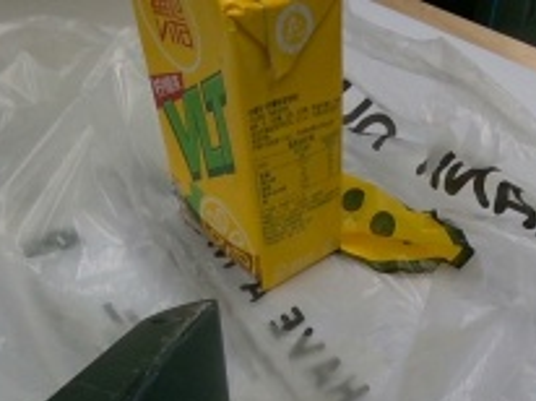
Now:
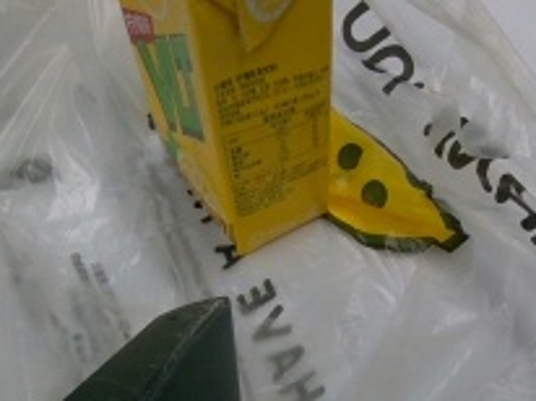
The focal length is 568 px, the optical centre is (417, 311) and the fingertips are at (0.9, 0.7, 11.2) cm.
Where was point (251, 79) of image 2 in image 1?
[277, 107]
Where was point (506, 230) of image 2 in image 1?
[510, 231]
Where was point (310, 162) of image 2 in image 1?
[327, 191]
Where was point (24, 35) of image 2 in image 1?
[53, 121]
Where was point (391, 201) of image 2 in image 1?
[399, 228]
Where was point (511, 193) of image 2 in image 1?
[509, 201]
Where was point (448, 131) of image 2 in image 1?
[440, 163]
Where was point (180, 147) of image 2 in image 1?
[205, 193]
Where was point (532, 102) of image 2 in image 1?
[513, 117]
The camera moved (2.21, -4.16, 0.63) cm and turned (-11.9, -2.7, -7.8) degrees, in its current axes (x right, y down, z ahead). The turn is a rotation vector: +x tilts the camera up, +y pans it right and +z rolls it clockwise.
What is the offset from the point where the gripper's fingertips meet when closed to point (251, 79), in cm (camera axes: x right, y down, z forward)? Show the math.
In image 1: (277, 107)
Lens distortion: small
With the camera's turn undone = (277, 107) rotated by (11.9, 2.7, 7.8) degrees = (332, -54)
Parallax in y = -54 - 79 = -133 px
Pixels from centre = -54 - 311 = -365 px
Depth = (focal length * move down - pixels from centre * move ahead) / parallax = (568 * (-4.16) - (-365) * 0.63) / (-133) = (-2362.88 - (-229.95)) / (-133) = -2132.93 / (-133) = 16.0 cm
Right of the camera = (x - centre x) * depth / focal length = (251 - 417) * 16.0 / 568 = -4.7 cm
Down from the camera = (y - centre y) * depth / focal length = (79 - 311) * 16.0 / 568 = -6.5 cm
Offset = (right, down, depth) - fingertips = (-4.7, -6.5, 16.0) - (0.9, 0.7, 11.2) = (-5.6, -7.2, 4.8) cm
Would closing now pinch that exact spot? no
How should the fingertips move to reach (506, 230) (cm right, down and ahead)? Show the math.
In image 1: (510, 231)
Lens distortion: small
With the camera's turn undone = (510, 231) rotated by (11.9, 2.7, 7.8) degrees = (562, 121)
Parallax in y = 121 - 230 = -109 px
Pixels from centre = 121 - 311 = -190 px
Depth = (focal length * move down - pixels from centre * move ahead) / parallax = (568 * (-4.16) - (-190) * 0.63) / (-109) = (-2362.88 - (-119.7)) / (-109) = -2243.18 / (-109) = 20.6 cm
Right of the camera = (x - centre x) * depth / focal length = (506 - 417) * 20.6 / 568 = 3.2 cm
Down from the camera = (y - centre y) * depth / focal length = (230 - 311) * 20.6 / 568 = -2.9 cm
Offset = (right, down, depth) - fingertips = (3.2, -2.9, 20.6) - (0.9, 0.7, 11.2) = (2.3, -3.6, 9.4) cm
Would closing now pinch that exact spot? no
